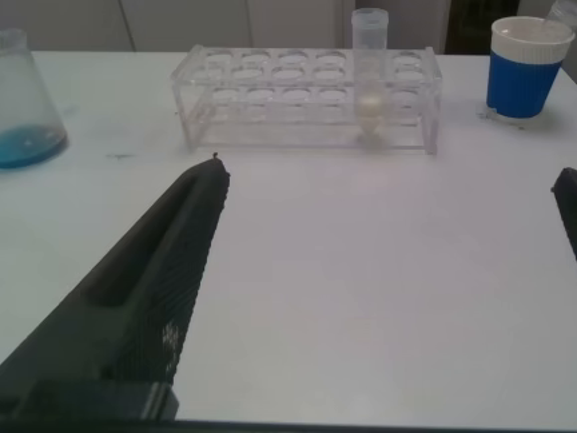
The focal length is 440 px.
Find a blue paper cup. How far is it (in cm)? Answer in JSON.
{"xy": [532, 43], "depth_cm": 39.3}
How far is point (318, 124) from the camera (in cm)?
41.8
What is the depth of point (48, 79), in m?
0.534
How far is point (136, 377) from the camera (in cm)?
7.4
